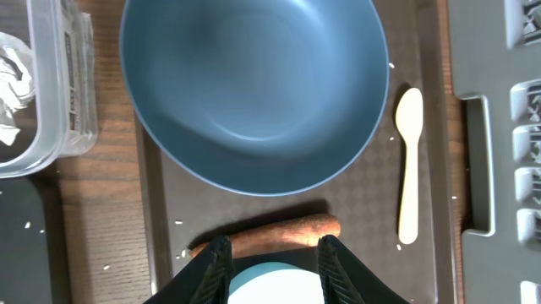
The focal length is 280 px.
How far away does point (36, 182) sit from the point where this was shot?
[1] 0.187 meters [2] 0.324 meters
[1] 0.187 meters
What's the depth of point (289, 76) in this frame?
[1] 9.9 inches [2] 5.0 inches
[1] 9.9 inches
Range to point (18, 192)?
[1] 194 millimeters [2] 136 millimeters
[1] 194 millimeters
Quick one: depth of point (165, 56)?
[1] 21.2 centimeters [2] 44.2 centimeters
[1] 21.2 centimeters
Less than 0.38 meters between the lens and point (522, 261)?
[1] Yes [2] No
[1] Yes
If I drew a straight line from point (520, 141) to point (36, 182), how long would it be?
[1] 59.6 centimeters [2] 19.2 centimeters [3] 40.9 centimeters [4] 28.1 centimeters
[3] 40.9 centimeters
